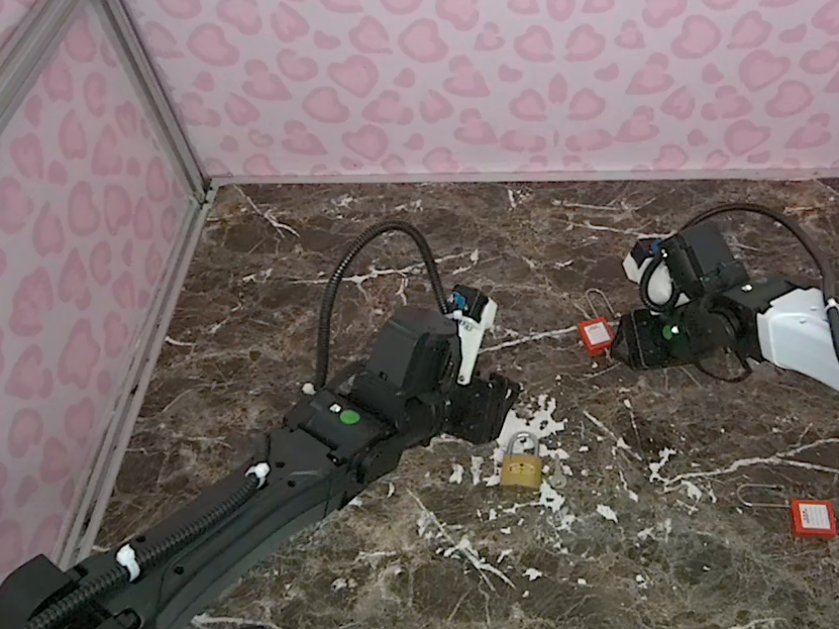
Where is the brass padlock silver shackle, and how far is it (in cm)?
(522, 457), 93.3 cm
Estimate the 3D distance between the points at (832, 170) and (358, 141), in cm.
78.5
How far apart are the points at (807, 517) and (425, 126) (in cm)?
76.2
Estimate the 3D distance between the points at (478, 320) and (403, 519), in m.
0.296
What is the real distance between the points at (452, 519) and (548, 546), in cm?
11.5
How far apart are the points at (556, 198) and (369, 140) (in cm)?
31.4
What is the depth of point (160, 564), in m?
0.454
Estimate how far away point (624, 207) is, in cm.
119.2
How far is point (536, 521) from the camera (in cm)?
87.7
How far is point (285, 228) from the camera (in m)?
1.174
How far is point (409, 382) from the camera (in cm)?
63.9
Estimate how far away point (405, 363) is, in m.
0.624
